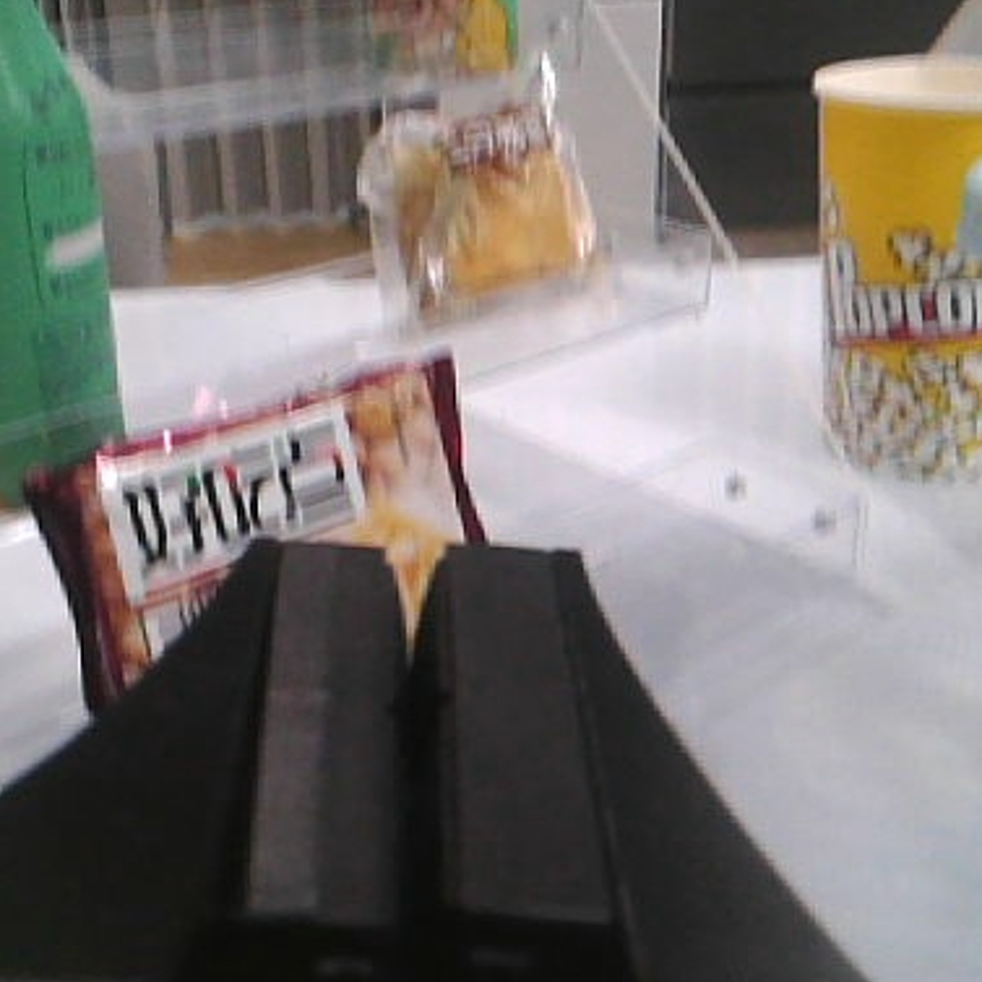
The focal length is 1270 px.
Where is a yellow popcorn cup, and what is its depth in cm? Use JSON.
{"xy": [920, 319], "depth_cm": 57.3}
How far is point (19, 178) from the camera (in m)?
0.352
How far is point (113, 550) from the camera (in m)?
0.346
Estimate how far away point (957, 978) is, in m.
0.334
